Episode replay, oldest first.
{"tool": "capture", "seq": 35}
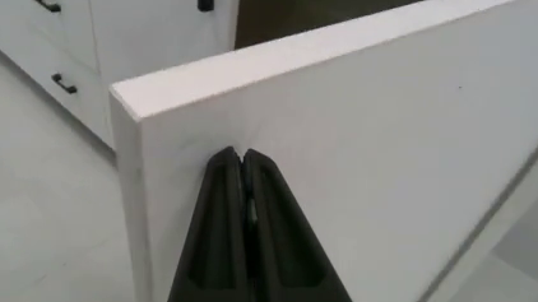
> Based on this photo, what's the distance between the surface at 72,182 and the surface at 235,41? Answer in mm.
Approximately 677 millimetres.
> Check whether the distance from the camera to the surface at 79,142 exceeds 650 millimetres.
Yes.
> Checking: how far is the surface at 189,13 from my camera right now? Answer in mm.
Approximately 676 millimetres.
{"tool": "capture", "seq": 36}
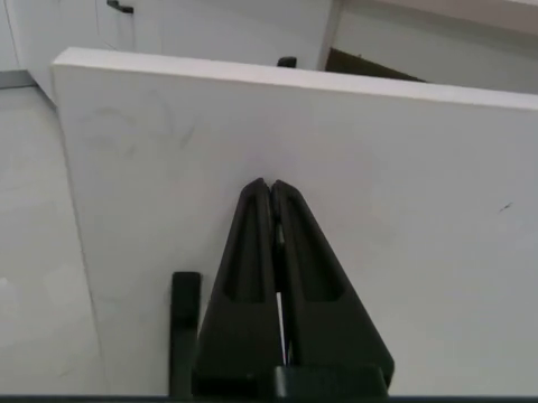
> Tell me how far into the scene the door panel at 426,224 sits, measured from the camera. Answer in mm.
Approximately 143 millimetres.
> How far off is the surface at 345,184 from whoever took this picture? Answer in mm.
Approximately 125 millimetres.
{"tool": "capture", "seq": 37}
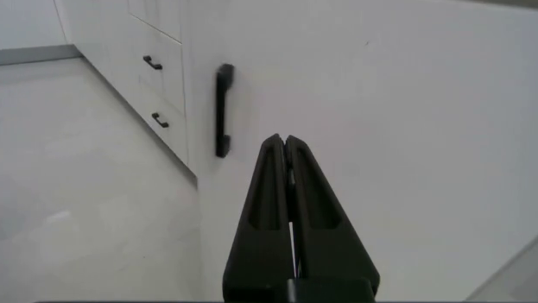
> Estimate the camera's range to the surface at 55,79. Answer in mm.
Approximately 1645 millimetres.
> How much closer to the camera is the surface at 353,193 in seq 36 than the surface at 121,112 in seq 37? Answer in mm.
1265 millimetres.
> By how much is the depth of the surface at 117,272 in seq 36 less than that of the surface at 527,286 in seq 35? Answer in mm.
894 millimetres.
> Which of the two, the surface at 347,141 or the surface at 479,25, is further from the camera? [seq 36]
The surface at 479,25.
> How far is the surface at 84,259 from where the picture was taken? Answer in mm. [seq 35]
Approximately 890 millimetres.
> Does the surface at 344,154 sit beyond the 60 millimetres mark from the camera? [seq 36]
Yes.
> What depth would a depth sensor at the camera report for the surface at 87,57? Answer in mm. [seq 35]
Approximately 971 millimetres.
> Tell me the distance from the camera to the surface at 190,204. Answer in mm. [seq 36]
Approximately 118 millimetres.
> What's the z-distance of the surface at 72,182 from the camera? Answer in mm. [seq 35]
Approximately 1054 millimetres.
